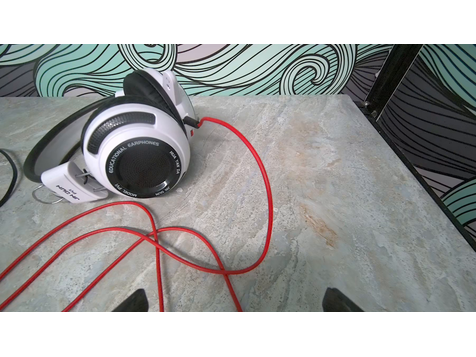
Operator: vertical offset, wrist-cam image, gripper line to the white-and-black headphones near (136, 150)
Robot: 5.0 cm up
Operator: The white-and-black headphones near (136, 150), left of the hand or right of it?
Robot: left
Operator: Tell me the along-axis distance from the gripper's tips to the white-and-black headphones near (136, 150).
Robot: approx. 9.8 cm
